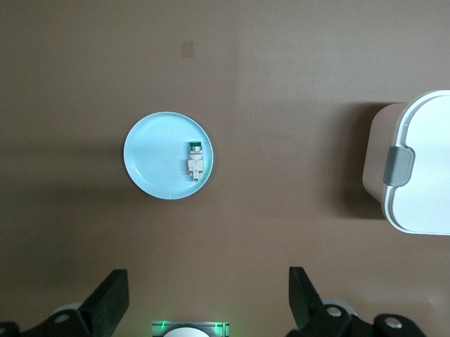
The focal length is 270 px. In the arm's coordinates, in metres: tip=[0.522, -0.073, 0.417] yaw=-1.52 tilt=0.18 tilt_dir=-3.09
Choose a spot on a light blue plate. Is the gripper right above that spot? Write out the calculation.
Light blue plate: at (157, 143)
Where the gripper would land: (222, 147)
Gap right in the image ≈ -0.136 m
Gap up in the image ≈ 0.011 m
Image right, in the arm's axes = (cos(yaw), sin(yaw)) = (cos(-1.52), sin(-1.52)) = (0.051, -0.999)
Image up, in the arm's axes = (-sin(yaw), cos(yaw)) = (0.999, 0.051)
Move = gap right × image right + gap up × image up = -0.136 × (0.051, -0.999) + 0.011 × (0.999, 0.051) = (0.004, 0.136) m
New position = tip + move = (0.522, -0.073) + (0.004, 0.136) = (0.526, 0.063) m
Length of the move = √(0.004² + 0.136²) = 0.136 m
Lined up (within 0.02 m)? 0.136 ≥ 0.02, so no
